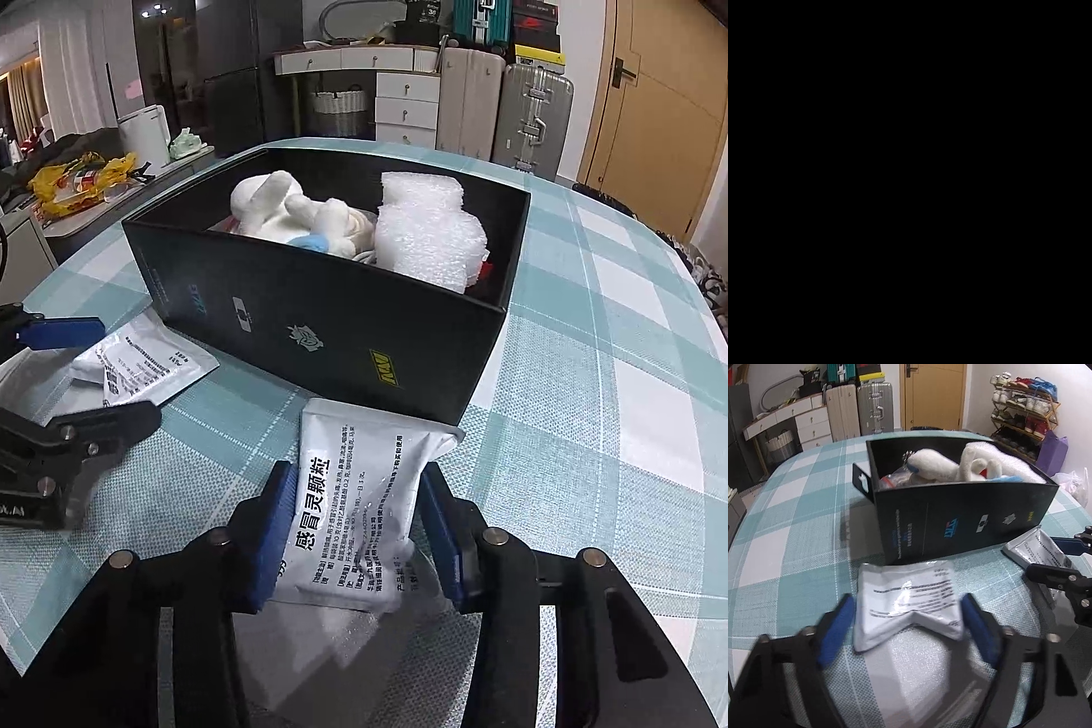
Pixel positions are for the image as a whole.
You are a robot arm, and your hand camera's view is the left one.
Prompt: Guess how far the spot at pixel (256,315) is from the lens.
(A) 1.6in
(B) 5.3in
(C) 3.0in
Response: B

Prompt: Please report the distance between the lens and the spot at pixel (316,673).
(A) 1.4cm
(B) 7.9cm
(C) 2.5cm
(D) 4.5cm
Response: B

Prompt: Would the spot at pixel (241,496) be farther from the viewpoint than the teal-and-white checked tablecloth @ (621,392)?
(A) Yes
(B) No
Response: B

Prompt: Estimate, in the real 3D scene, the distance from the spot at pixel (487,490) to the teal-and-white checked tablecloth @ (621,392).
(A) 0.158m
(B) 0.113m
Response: B

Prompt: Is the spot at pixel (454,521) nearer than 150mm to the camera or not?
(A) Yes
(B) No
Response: A

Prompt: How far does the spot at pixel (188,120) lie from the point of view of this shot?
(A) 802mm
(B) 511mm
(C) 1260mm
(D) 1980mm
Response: D

